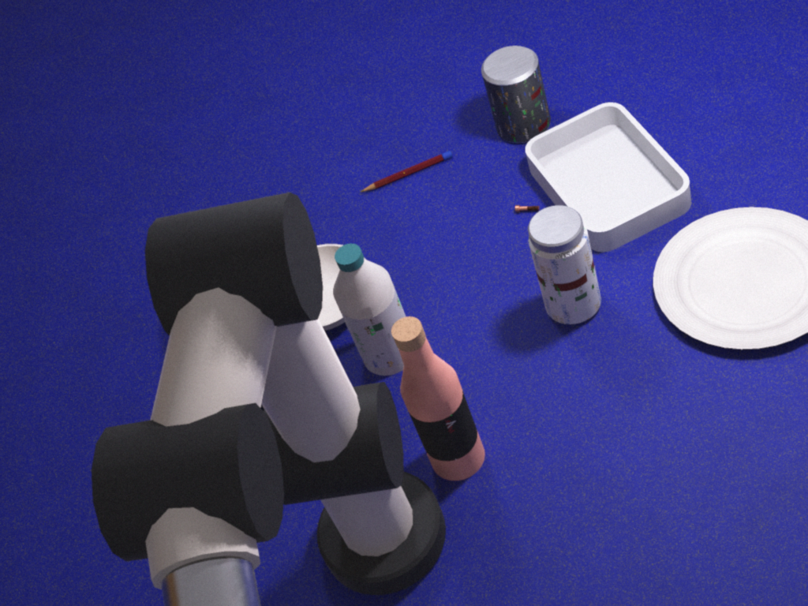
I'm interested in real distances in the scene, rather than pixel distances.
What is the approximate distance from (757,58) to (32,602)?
1.13 m

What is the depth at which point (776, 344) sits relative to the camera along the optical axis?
1.33m

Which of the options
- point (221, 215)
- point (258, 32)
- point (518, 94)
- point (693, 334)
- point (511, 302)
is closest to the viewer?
point (221, 215)

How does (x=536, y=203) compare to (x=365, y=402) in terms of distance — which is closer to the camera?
(x=365, y=402)

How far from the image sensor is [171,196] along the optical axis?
175.5cm

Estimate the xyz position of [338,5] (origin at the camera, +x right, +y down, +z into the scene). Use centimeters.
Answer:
(-10.3, -46.6, 194.5)

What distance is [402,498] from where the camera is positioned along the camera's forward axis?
1249mm

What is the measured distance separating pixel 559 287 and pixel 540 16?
582mm

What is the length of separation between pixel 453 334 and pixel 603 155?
12.78 inches

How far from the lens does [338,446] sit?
111.8 cm

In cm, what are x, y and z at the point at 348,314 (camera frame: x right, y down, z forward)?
(-6.2, 1.3, 137.7)

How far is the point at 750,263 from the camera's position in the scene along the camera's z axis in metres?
1.42

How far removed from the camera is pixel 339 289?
1.37 metres

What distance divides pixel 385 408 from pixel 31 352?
661 millimetres

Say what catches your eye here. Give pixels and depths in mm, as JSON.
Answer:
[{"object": "tray", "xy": [609, 175], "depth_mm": 1565}]

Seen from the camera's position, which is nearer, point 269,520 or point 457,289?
point 269,520

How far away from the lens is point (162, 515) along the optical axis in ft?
2.85

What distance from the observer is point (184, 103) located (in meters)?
1.88
